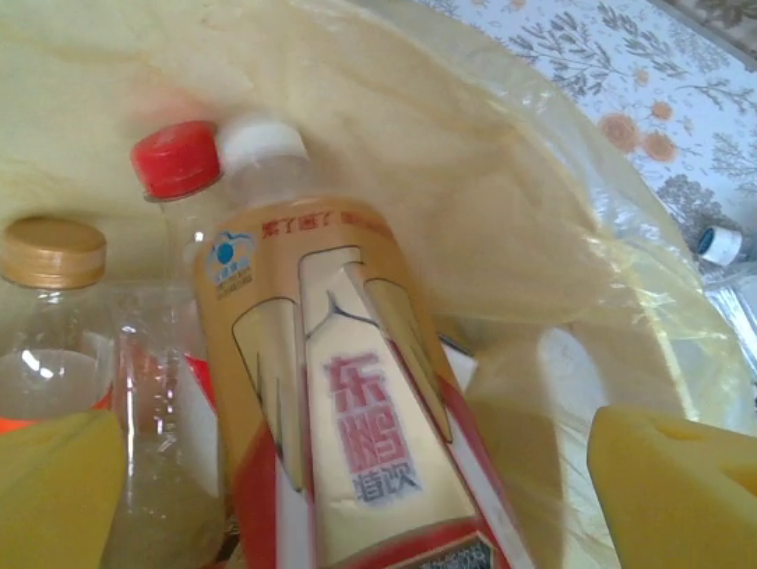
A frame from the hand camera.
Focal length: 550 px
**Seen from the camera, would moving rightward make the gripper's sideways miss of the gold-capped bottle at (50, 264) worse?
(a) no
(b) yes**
(b)

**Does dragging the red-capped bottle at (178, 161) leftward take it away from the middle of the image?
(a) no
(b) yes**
(b)

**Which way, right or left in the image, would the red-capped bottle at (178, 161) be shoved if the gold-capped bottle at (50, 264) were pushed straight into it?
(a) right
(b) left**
(a)

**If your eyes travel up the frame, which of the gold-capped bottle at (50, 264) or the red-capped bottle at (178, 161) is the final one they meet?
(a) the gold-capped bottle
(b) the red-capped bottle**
(b)

